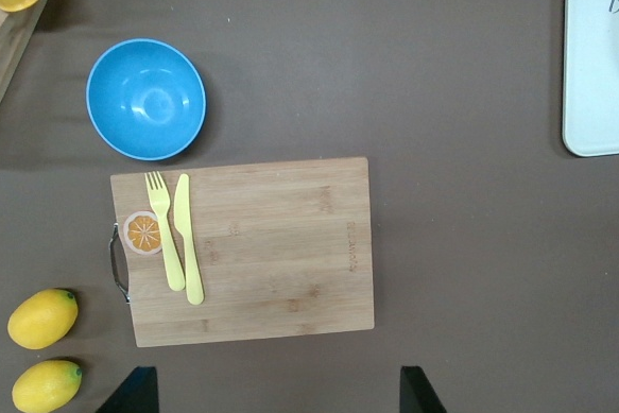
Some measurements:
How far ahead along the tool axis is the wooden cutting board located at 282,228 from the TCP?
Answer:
Approximately 14.8 inches.
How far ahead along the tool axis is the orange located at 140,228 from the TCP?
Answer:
Approximately 14.4 inches.
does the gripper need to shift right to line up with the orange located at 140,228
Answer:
Nope.
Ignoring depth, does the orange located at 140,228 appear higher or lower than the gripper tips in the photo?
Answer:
Higher.
